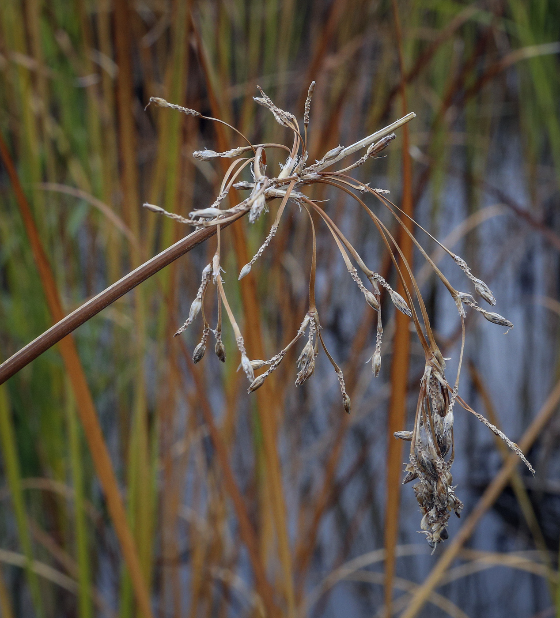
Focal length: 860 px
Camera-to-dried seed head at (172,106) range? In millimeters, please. 175
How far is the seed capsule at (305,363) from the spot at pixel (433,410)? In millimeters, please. 31
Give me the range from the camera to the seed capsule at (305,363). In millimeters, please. 186
